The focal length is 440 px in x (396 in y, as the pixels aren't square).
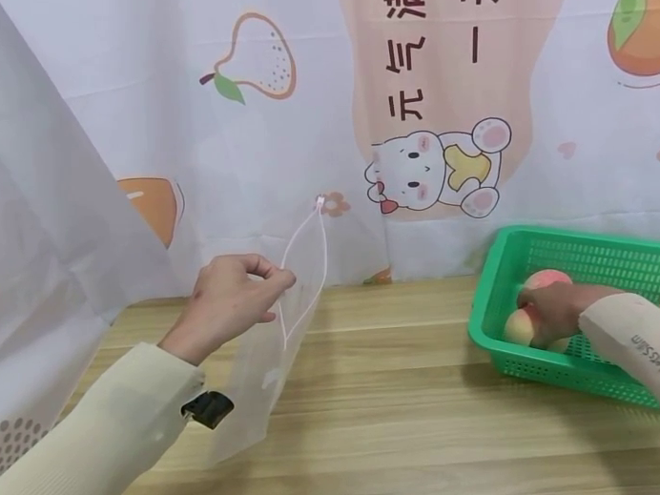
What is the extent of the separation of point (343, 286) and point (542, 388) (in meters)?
0.349

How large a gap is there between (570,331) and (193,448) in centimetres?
45.5

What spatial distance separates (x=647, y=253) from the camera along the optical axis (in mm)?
578

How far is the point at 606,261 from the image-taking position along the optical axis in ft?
1.986

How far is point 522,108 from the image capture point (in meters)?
0.516

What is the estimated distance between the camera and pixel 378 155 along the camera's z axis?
0.589m

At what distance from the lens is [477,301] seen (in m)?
0.525

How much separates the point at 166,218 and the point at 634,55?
604 millimetres

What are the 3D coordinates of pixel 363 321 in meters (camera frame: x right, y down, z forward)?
(0.051, 0.124, 0.659)

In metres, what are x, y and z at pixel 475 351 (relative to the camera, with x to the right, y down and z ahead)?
(0.199, 0.159, 0.581)

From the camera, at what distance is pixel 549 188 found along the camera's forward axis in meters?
0.594

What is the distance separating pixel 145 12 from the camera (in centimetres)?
45.7

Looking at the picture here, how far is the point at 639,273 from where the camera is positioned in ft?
1.931

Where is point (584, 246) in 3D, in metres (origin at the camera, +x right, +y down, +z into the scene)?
(0.376, -0.003, 0.612)

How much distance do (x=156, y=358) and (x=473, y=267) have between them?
0.509 m

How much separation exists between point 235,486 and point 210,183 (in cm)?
41.4

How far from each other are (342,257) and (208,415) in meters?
0.372

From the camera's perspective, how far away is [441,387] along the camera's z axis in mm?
548
